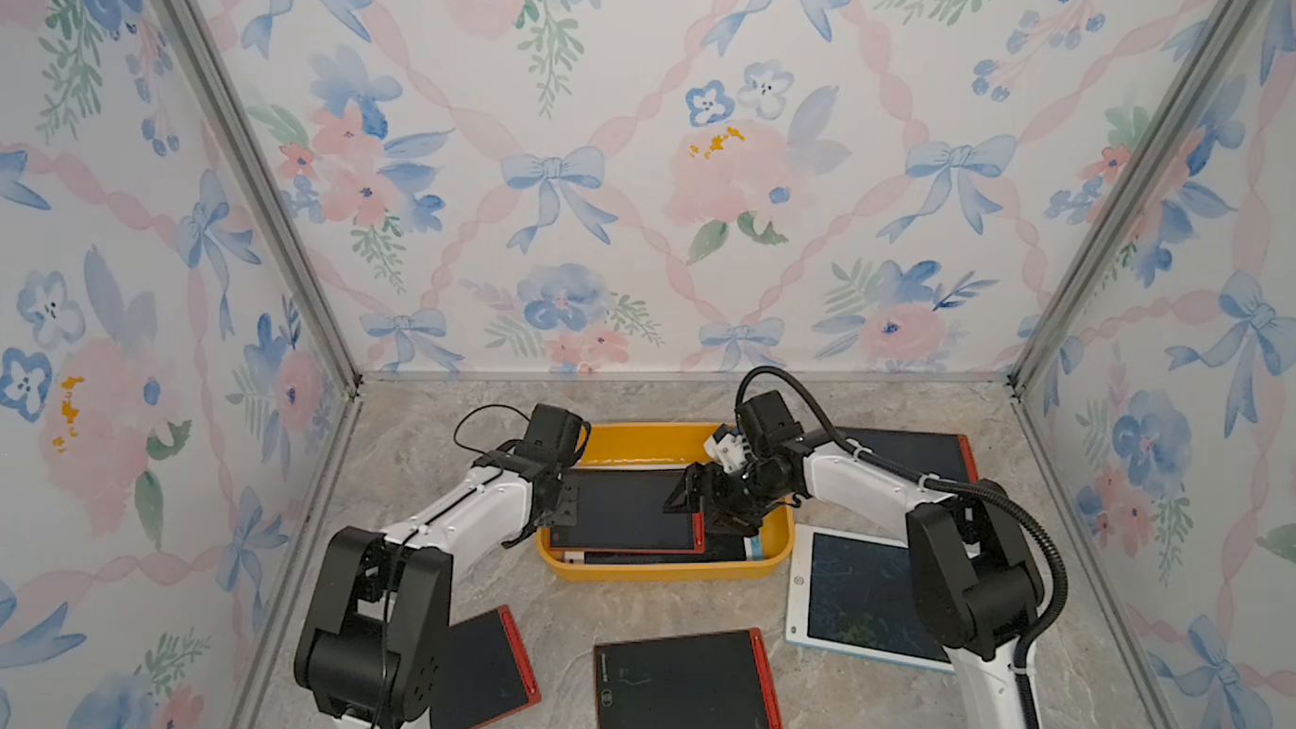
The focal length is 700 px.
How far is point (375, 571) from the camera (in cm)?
54.7
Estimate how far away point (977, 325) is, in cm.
117.8
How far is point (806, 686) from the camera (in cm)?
89.2
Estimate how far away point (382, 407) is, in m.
1.195
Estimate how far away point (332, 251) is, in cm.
106.7
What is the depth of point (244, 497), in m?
0.953
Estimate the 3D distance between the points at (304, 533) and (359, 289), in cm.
39.3
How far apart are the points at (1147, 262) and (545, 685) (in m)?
0.992
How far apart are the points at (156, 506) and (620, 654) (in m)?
0.564
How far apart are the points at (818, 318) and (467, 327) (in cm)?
58.9
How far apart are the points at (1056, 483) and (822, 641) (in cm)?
52.8
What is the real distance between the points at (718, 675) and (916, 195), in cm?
72.0
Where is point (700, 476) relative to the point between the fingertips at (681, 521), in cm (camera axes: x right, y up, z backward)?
2.2, 6.7, 6.1
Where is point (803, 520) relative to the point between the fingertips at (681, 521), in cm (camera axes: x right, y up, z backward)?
18.3, -0.3, -4.2
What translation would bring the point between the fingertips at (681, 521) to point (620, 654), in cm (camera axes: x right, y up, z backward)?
-8.5, -16.6, 8.3
